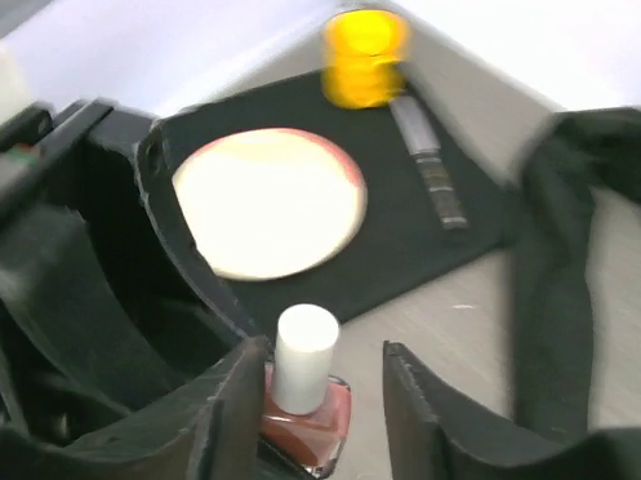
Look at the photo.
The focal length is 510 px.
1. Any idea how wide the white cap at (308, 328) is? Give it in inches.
0.6 inches
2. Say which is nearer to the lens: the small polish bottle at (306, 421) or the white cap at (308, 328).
The white cap
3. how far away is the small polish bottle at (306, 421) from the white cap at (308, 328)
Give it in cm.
3.5 centimetres
